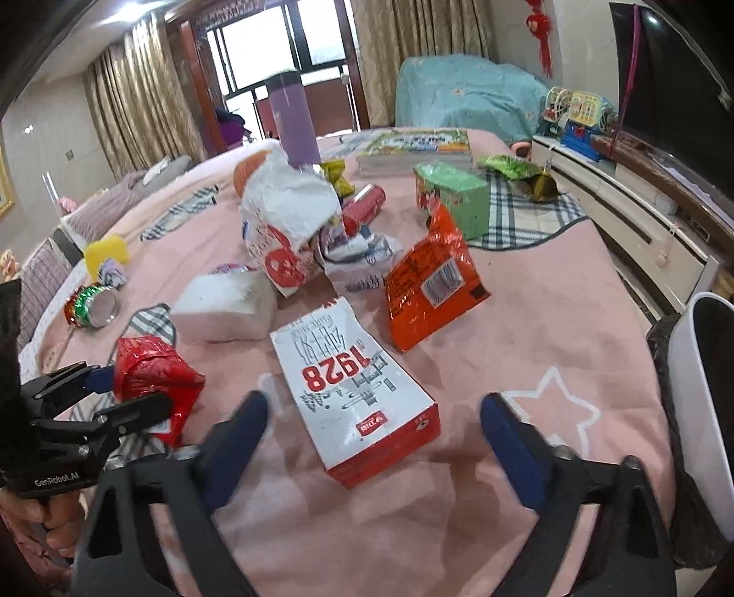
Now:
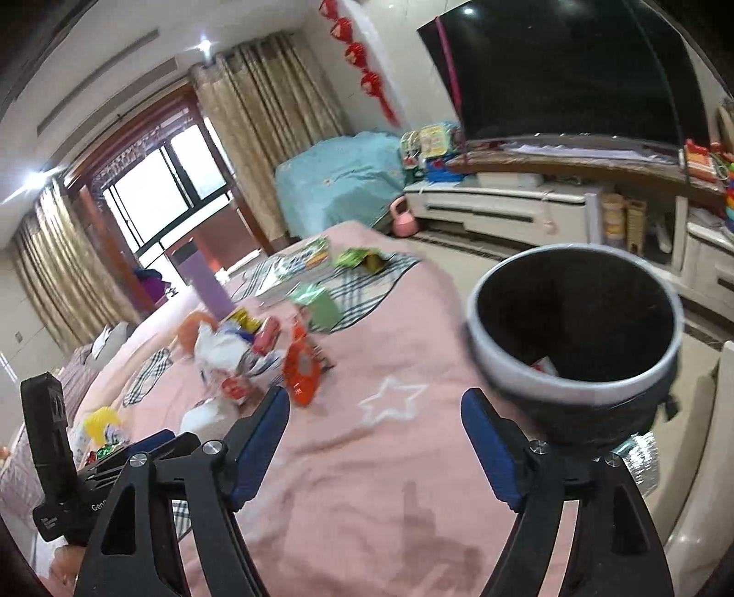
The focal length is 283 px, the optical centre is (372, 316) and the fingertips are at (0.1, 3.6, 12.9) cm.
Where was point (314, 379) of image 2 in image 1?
[439, 311]
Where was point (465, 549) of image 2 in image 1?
out of view
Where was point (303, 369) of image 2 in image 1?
[432, 286]
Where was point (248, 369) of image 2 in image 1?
[327, 247]
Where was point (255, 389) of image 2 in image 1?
[324, 284]
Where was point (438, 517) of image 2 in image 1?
out of view
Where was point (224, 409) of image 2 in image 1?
[255, 296]
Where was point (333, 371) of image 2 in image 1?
[475, 312]
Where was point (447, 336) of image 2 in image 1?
[644, 351]
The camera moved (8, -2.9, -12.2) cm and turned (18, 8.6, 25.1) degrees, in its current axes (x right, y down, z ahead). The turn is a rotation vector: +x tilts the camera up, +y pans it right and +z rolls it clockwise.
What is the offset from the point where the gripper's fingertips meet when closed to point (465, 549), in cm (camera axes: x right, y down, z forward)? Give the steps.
In image 1: out of view, so can't triangulate
Depth ≈ 11.8 cm
Right of the camera ≈ 5.5 cm
Down from the camera ≈ 13.8 cm
From the fingertips = (right, down, depth) - fingertips = (5.5, 13.8, 11.8) - (0.1, 3.6, 12.9) = (5.4, 10.2, -1.1) cm
Between the fingers? no
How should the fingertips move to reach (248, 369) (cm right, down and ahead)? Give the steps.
In image 1: (327, 247)
Lens distortion: too large to triangulate
Depth ≈ 27.6 cm
Right of the camera ≈ -13.1 cm
Down from the camera ≈ 5.6 cm
From the fingertips = (right, down, depth) - fingertips = (-13.1, 5.6, 27.6) - (0.1, 3.6, 12.9) = (-13.2, 2.0, 14.7) cm
Between the fingers? no
